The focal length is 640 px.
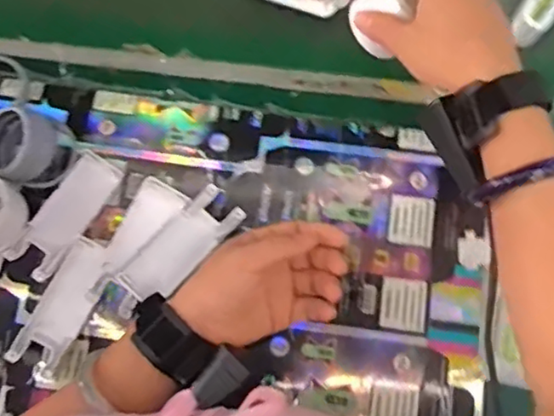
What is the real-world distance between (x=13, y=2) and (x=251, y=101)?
0.38 meters

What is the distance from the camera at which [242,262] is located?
0.45 m

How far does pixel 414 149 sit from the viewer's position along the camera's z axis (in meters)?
0.53

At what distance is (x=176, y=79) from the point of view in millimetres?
550

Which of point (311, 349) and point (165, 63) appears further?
point (165, 63)

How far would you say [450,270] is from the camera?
507 mm

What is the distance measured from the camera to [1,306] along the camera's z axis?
1.675 feet

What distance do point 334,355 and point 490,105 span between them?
225mm

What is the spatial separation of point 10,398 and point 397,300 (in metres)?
0.31

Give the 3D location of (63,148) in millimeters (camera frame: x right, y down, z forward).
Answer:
(-176, -49, 533)

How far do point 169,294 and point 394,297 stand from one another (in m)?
0.17

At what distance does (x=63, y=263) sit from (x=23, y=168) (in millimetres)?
80

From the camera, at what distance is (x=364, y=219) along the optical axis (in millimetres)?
523

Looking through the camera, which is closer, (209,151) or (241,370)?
(241,370)

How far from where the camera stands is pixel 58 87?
0.55 meters

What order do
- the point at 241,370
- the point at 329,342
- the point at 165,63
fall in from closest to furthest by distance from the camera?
1. the point at 241,370
2. the point at 329,342
3. the point at 165,63

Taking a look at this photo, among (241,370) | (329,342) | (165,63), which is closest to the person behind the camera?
(241,370)

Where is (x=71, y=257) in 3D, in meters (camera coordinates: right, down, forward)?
(-0.162, 0.039, 0.506)

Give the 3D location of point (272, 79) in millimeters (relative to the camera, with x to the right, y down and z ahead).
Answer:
(-4, -110, 547)

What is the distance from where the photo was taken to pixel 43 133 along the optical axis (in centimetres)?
51.7

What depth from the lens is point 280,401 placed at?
368 millimetres

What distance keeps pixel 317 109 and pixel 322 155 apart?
43 millimetres
